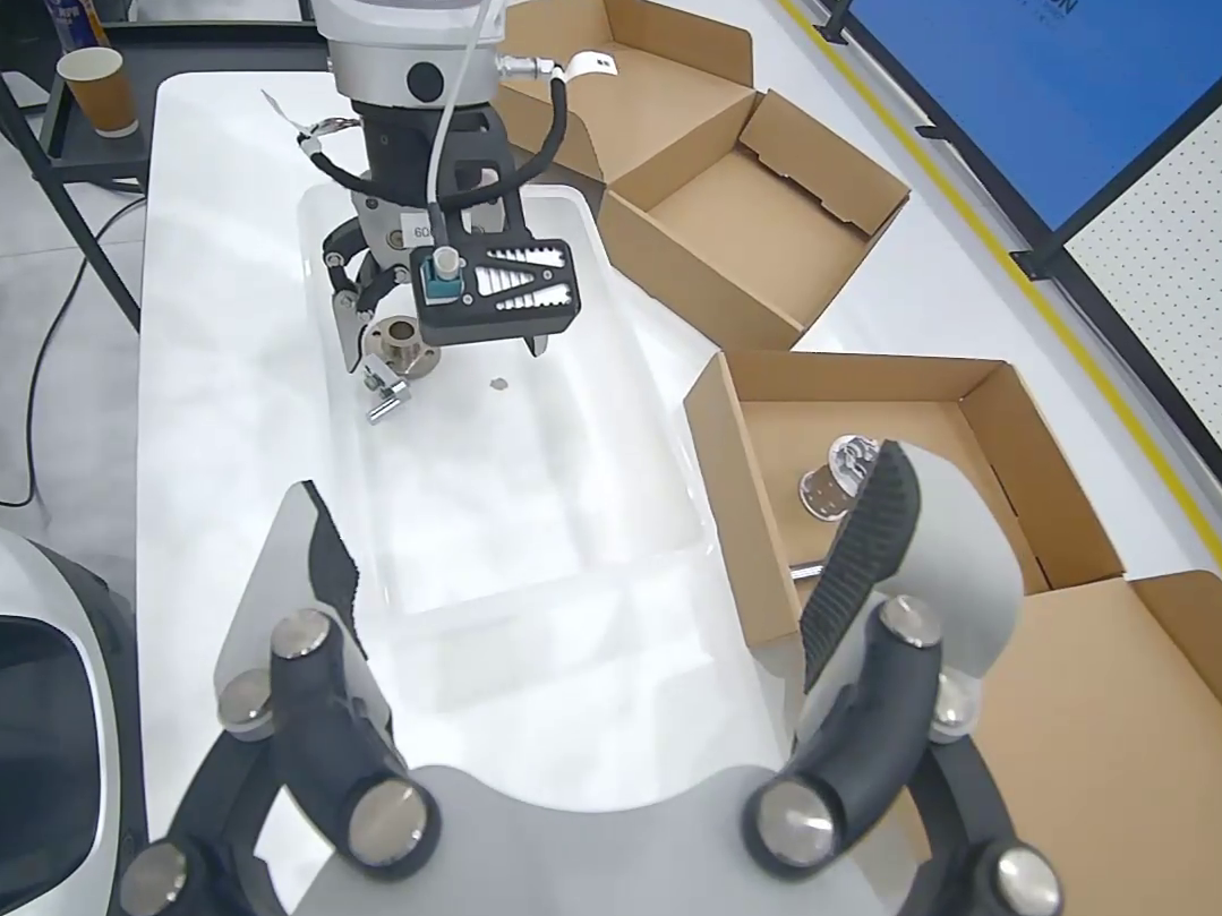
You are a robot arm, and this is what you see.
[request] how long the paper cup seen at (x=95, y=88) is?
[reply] About 121 millimetres.
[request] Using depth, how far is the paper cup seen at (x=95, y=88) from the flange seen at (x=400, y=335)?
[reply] The distance is about 689 millimetres.
